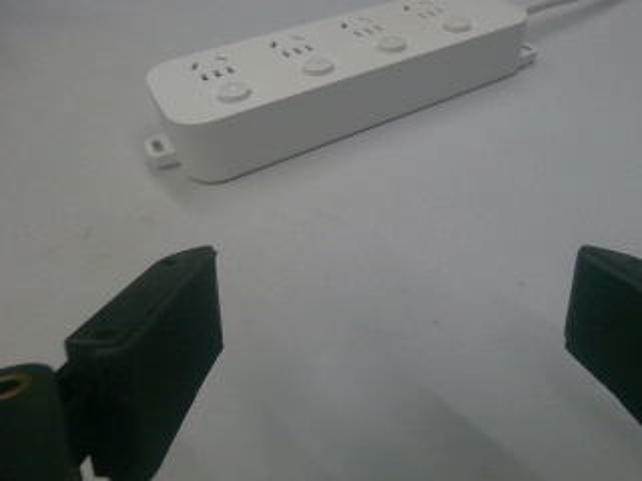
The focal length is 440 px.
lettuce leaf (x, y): Lettuce leaf not visible.
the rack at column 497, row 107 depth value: Not in view.
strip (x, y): column 342, row 77
